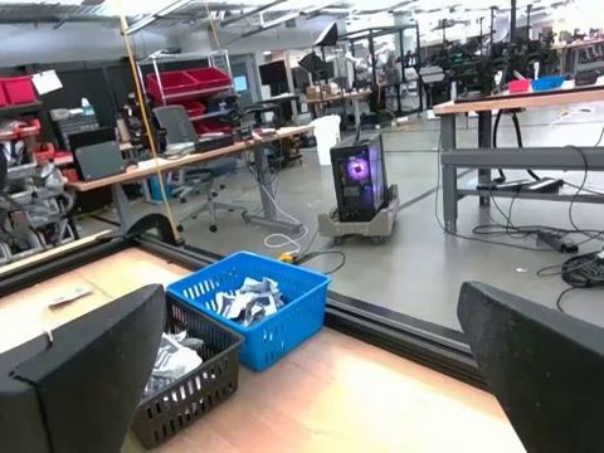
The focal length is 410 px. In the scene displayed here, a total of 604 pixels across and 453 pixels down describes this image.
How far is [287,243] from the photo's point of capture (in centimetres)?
261.3

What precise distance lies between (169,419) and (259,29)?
166.49 inches

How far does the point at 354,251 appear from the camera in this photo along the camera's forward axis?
2384 millimetres

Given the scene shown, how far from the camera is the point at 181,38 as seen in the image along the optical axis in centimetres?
398.9

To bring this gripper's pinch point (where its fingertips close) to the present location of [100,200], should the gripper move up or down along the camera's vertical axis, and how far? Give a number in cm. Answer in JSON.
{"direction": "up", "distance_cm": 20.7}

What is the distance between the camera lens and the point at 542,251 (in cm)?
212.7

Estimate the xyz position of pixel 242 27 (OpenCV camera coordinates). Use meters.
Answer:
(-0.604, -1.994, 4.031)

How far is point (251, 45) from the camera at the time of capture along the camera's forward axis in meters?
4.088

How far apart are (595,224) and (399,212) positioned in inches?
42.74

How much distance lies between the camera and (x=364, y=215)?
2521 millimetres

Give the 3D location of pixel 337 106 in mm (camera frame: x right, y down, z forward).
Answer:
(365, -1258, 4312)

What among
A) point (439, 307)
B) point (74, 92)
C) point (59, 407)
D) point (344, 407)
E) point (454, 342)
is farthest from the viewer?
point (74, 92)

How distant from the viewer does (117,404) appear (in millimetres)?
79

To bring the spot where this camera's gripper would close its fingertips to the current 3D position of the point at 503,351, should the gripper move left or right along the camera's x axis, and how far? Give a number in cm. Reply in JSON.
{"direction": "right", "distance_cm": 4.2}

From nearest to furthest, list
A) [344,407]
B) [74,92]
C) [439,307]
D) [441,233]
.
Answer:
[344,407], [439,307], [441,233], [74,92]

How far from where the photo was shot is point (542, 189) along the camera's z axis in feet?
7.454

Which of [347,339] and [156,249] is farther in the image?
[156,249]

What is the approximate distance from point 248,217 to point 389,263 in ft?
4.138

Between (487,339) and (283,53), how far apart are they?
4386 mm

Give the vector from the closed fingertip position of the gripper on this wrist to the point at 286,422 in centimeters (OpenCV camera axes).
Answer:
(-1.5, 13.5, 21.0)

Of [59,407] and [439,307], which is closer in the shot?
[59,407]

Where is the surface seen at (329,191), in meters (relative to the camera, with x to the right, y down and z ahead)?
(0.226, -0.300, 3.573)

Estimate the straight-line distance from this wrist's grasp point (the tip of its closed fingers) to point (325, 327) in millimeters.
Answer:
339

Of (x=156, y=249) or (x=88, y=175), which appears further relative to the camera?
(x=88, y=175)

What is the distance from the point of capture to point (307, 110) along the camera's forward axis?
4241 mm

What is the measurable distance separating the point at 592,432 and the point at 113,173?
234.1cm

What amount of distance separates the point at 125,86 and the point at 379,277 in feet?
9.586
